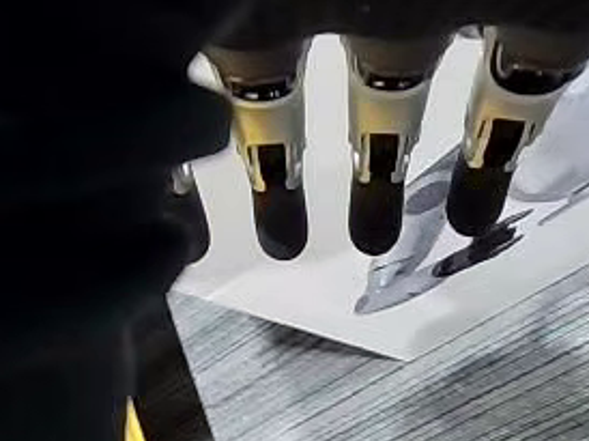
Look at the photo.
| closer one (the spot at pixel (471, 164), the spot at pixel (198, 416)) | The spot at pixel (471, 164) |
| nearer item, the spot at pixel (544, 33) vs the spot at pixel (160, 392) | The spot at pixel (544, 33) |
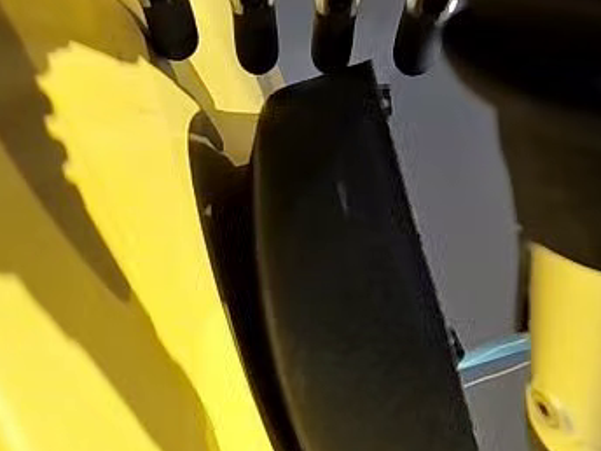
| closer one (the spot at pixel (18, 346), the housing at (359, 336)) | The spot at pixel (18, 346) |
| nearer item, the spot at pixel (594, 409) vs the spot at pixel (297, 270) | The spot at pixel (594, 409) |
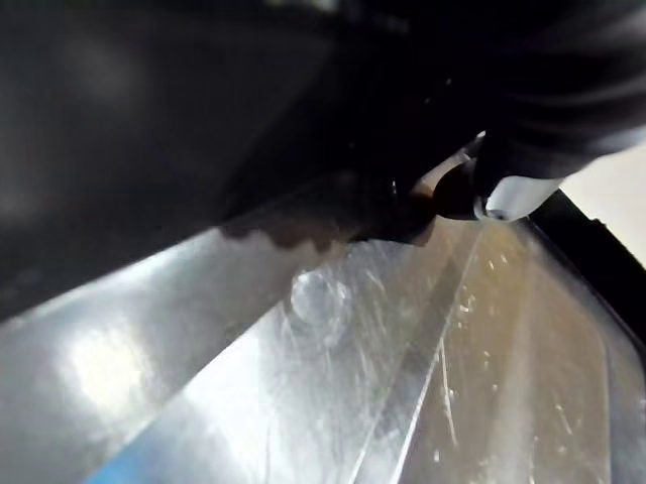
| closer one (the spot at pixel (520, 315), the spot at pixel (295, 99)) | The spot at pixel (295, 99) |
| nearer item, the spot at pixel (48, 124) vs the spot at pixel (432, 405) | The spot at pixel (48, 124) |
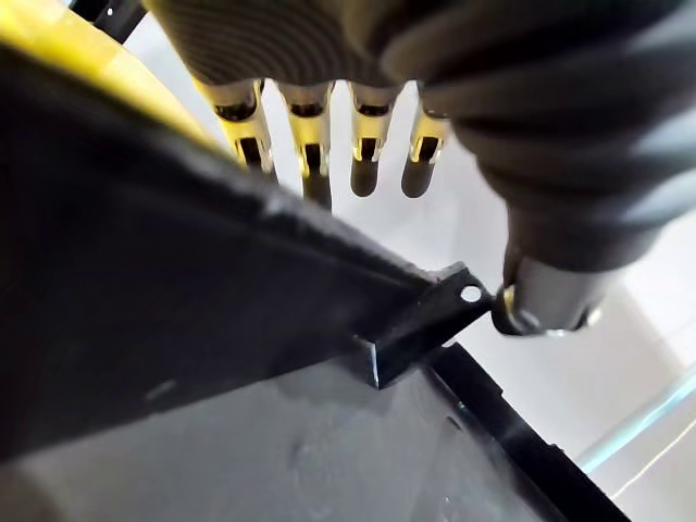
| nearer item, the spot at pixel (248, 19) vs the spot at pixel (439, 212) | The spot at pixel (248, 19) |
